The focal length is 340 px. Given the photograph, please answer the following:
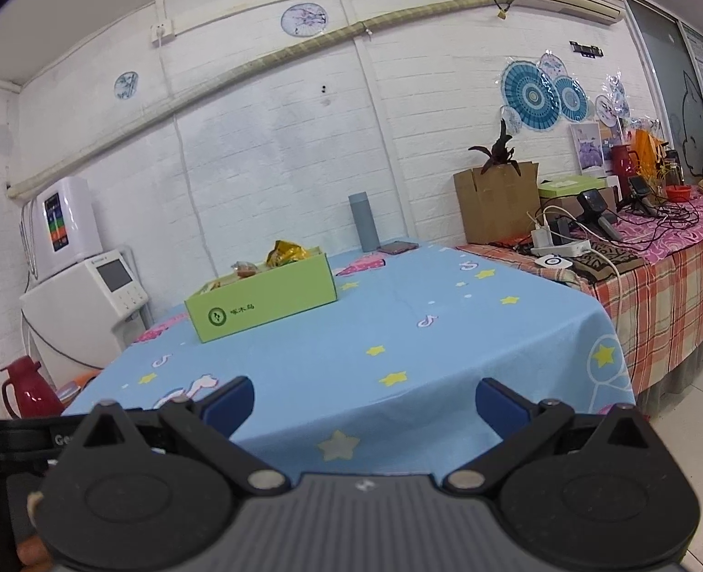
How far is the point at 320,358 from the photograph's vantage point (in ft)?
1.354

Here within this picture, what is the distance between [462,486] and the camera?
0.172 ft

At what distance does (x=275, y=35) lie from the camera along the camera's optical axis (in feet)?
3.091

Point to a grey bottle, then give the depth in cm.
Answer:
(363, 221), 104.0 cm

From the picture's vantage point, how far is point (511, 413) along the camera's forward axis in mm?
94

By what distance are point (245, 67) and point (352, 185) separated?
574 mm

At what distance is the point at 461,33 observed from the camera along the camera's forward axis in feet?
3.311

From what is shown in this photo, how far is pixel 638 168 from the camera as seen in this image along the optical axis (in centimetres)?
109.3

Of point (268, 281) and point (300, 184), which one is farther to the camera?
point (300, 184)

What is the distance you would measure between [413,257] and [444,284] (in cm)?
26.1

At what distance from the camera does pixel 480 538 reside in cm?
3.8

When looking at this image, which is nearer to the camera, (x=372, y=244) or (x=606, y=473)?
(x=606, y=473)

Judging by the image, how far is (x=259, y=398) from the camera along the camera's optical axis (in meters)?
0.354

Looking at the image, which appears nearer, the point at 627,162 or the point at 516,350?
the point at 516,350

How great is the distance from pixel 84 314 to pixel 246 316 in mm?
695

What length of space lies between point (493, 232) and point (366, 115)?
0.578 metres

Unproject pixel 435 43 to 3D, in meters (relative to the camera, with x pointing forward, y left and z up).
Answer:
(1.014, -0.297, 0.913)

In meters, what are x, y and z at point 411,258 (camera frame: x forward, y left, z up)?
(0.797, -0.142, 0.066)
